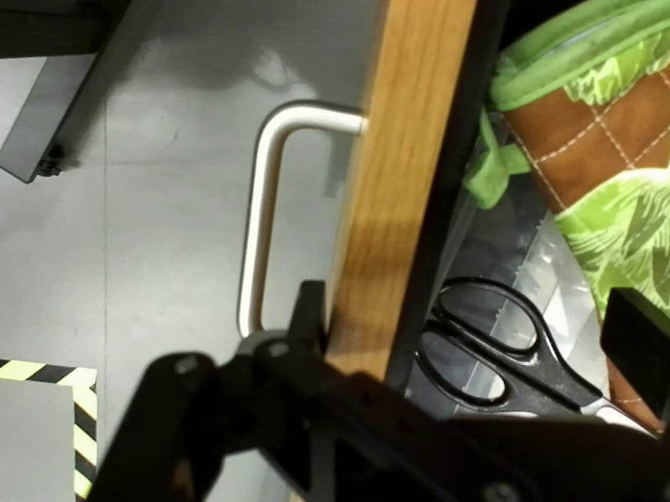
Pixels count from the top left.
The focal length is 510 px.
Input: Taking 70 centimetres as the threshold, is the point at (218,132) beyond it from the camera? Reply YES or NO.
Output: YES
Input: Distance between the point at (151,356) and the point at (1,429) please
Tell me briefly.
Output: Estimated: 42.6 centimetres.
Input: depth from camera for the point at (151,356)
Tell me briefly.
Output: Close to 119.9 centimetres.
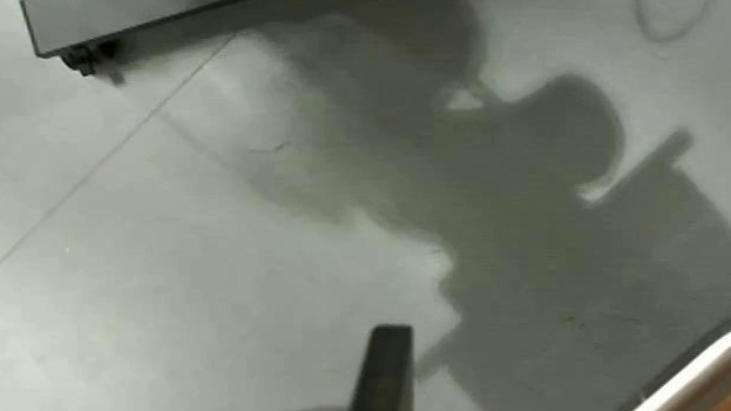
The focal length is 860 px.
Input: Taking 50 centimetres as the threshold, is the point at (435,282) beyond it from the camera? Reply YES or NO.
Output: YES
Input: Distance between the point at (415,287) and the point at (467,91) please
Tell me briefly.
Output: Estimated: 23.6 centimetres.
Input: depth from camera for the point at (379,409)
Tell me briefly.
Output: Close to 12.5 centimetres.
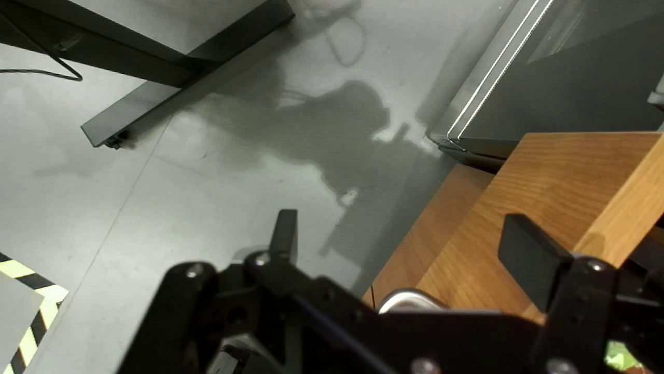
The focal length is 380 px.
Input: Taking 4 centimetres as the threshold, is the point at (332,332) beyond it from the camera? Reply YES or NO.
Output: YES
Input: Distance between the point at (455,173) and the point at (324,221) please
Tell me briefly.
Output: Estimated: 37.0 centimetres.
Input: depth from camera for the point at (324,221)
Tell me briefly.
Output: Close to 105.1 centimetres.
